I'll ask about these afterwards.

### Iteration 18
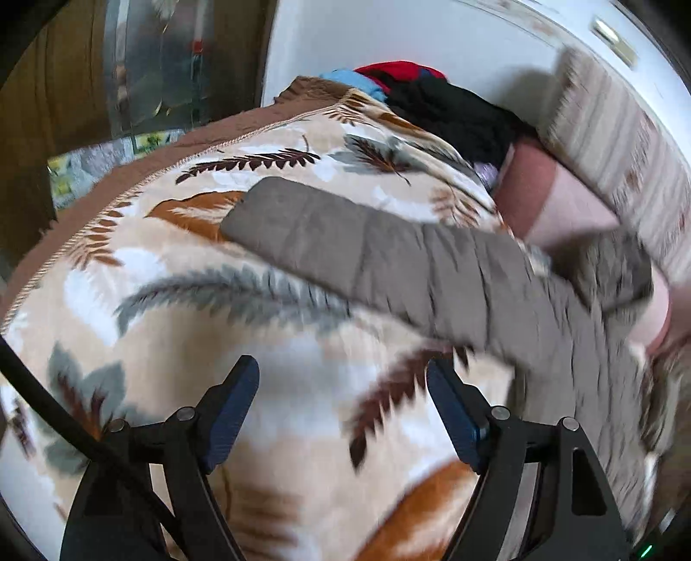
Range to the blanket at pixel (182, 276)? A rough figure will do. The range from the camera to the blanket at pixel (182, 276) is 218 mm.
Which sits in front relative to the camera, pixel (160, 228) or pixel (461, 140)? For pixel (160, 228) versus pixel (461, 140), closer to the camera is pixel (160, 228).
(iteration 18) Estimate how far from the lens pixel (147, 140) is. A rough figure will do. Pixel (147, 140) sits 484 mm from the camera.
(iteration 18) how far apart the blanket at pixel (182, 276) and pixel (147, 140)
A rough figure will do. A string stretched from the blanket at pixel (182, 276) to pixel (147, 140) would measure 603 mm.

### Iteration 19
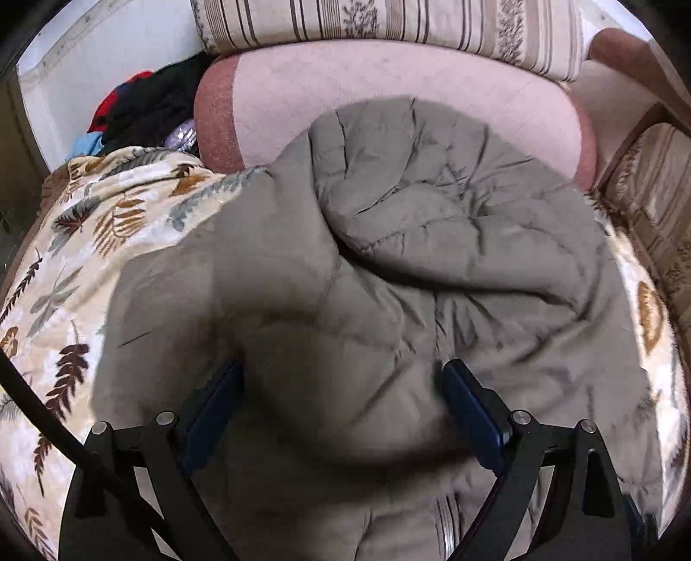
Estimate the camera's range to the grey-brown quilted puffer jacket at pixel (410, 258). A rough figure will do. The range from the camera to the grey-brown quilted puffer jacket at pixel (410, 258) is 104 mm.
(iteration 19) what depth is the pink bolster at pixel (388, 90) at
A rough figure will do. From the lens, the pink bolster at pixel (388, 90) is about 299 mm away.

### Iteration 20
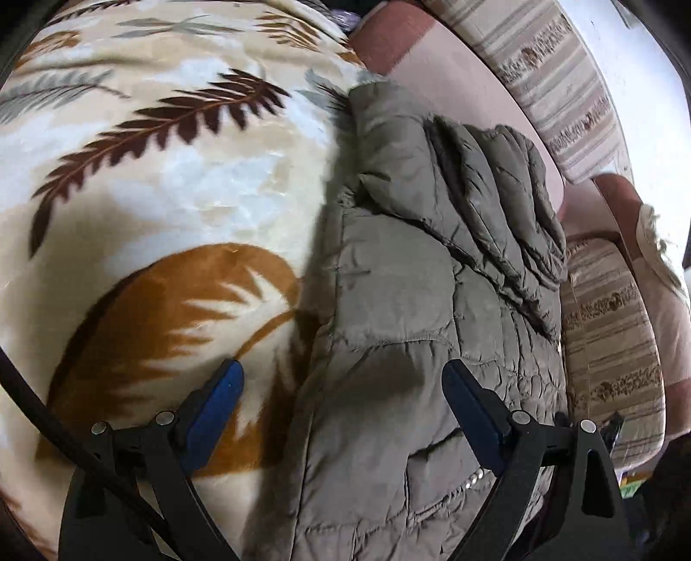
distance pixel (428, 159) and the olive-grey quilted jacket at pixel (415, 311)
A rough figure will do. The direct distance between pixel (428, 159) and the olive-grey quilted jacket at pixel (415, 311) works out to 121 mm.

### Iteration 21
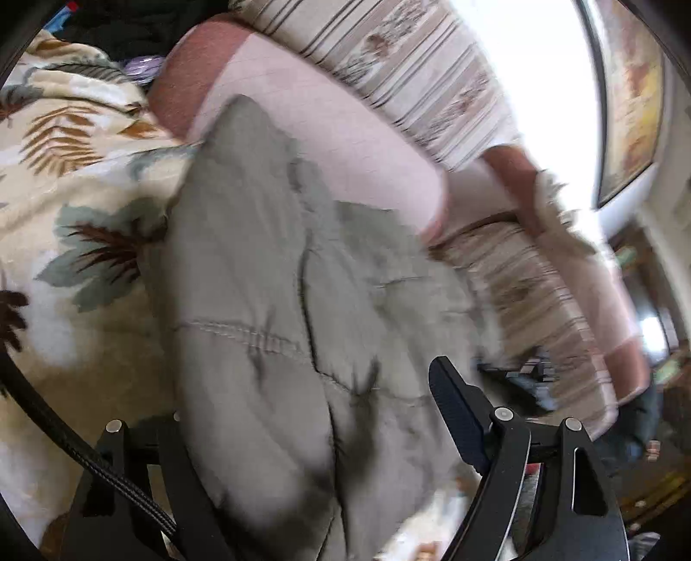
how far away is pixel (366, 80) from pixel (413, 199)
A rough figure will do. Going straight from pixel (413, 199) to pixel (366, 80) covers 317 mm.
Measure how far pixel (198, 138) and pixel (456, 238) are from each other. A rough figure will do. distance from pixel (198, 138) to pixel (456, 238) is roughly 754 mm
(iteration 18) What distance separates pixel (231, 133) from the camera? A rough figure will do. The depth of pixel (231, 133) is 384 mm.
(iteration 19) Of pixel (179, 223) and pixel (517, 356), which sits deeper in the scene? From the camera's viewpoint, the farther of pixel (179, 223) and pixel (517, 356) is pixel (179, 223).
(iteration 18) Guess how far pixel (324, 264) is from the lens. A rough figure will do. In camera coordinates, pixel (324, 264) has a depth of 240 mm.
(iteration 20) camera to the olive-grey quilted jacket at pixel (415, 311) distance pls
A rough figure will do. From where the picture was taken, the olive-grey quilted jacket at pixel (415, 311) is about 154 mm away.
